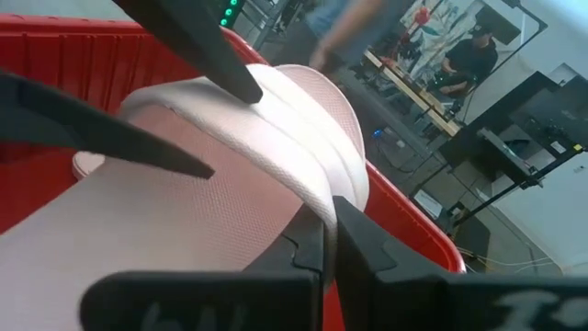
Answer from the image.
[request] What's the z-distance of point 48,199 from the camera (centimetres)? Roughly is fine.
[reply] Around 39 cm.
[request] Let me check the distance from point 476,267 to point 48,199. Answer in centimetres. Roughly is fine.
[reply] About 346 cm, straight-line.
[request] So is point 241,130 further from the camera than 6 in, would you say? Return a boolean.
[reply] false
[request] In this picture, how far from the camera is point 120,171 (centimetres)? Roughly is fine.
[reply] Estimated at 13 cm.
